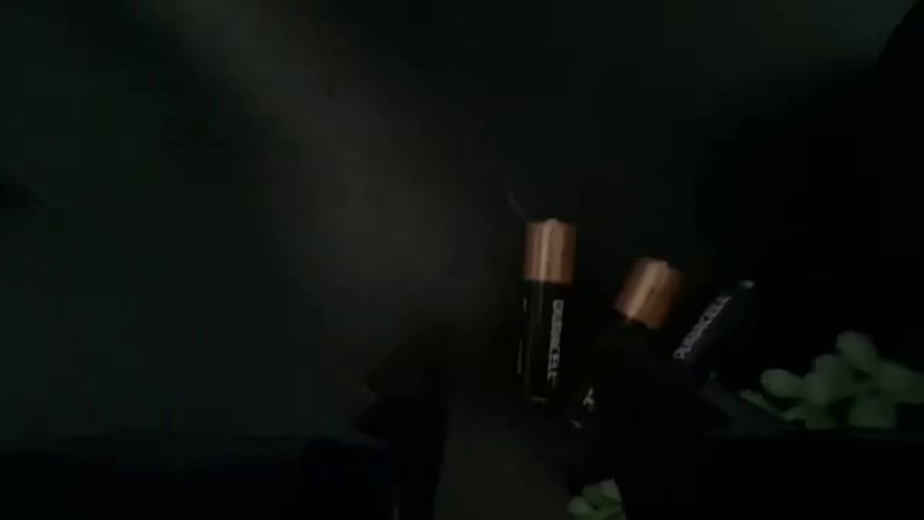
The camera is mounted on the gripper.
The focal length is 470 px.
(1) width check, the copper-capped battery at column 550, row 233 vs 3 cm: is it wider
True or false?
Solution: False.
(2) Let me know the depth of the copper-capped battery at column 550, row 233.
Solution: 13.1 cm.
